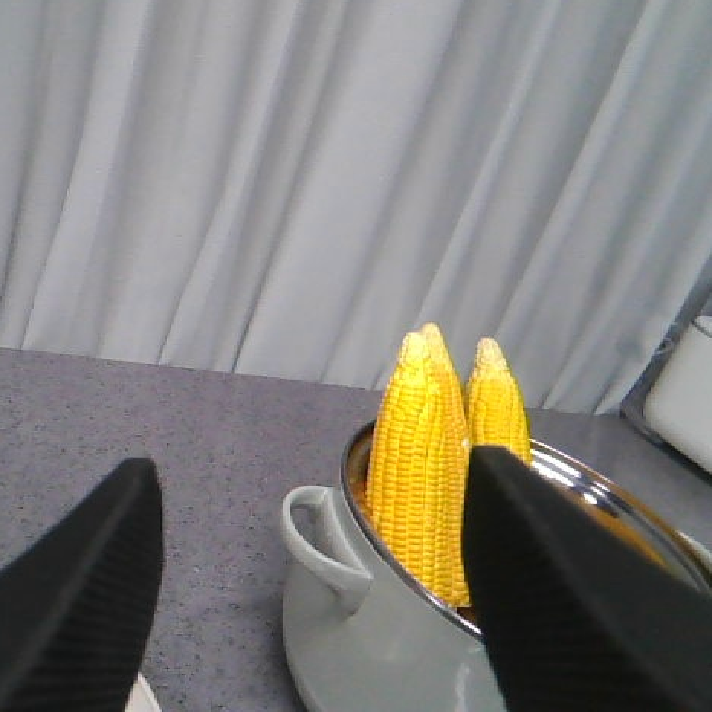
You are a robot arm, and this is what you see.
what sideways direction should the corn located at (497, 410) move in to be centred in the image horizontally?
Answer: left
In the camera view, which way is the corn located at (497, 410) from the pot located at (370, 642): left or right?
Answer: right
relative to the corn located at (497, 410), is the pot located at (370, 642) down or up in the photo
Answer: down
